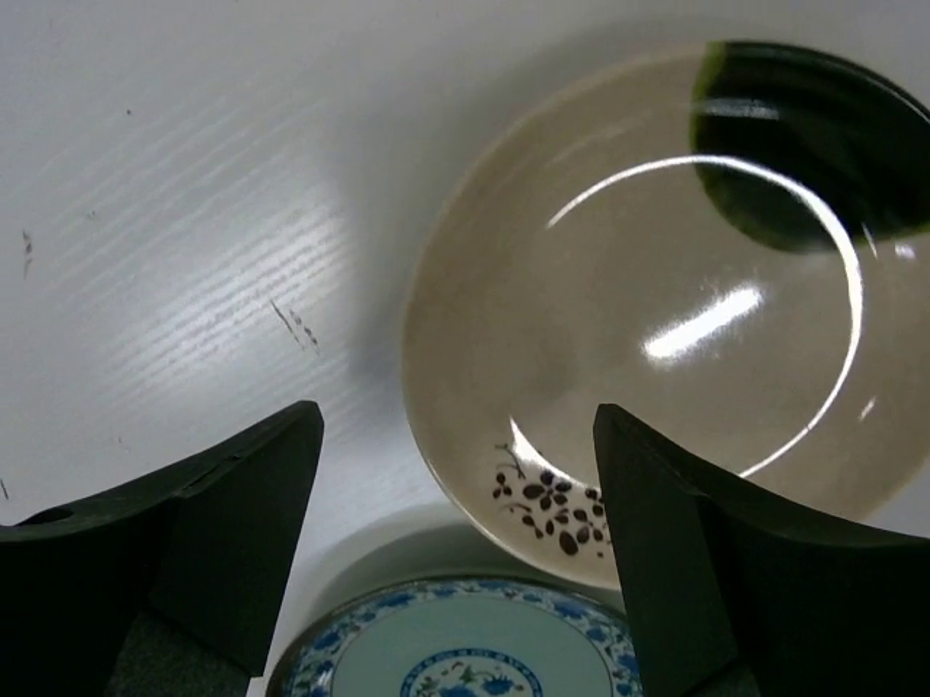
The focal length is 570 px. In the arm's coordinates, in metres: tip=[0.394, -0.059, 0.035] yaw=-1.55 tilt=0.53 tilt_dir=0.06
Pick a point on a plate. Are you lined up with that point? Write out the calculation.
Plate: pixel (441, 638)
Spot straight below the gripper: (459, 394)
Error right in the image ≈ -0.008 m
Error up in the image ≈ -0.097 m
Image right, in the arm's axes = (cos(yaw), sin(yaw)) = (cos(-1.55), sin(-1.55)) = (0.021, -1.000)
Image up, in the arm's axes = (-sin(yaw), cos(yaw)) = (1.000, 0.021)
Move = error right × image right + error up × image up = -0.008 × (0.021, -1.000) + (-0.097) × (1.000, 0.021) = (-0.097, 0.006) m
Goal = tip + move = (0.394, -0.059) + (-0.097, 0.006) = (0.297, -0.053) m
Length of the move = √((-0.097)² + 0.006²) = 0.097 m
Lined up (within 0.02 m)? 0.097 ≥ 0.02, so no
